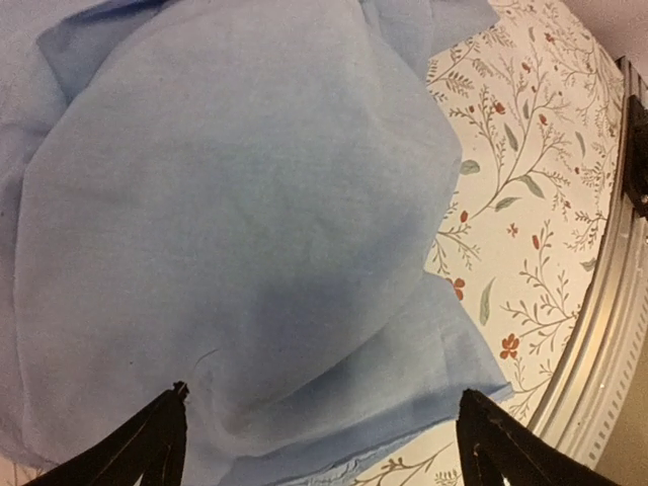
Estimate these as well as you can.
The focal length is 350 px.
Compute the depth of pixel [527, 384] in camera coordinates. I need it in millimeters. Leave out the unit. 200
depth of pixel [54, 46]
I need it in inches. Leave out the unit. 4.7
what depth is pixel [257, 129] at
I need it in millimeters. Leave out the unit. 117
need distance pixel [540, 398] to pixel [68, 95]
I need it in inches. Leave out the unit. 14.0
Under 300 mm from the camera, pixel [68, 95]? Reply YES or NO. YES
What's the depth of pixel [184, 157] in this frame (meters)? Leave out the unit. 0.118
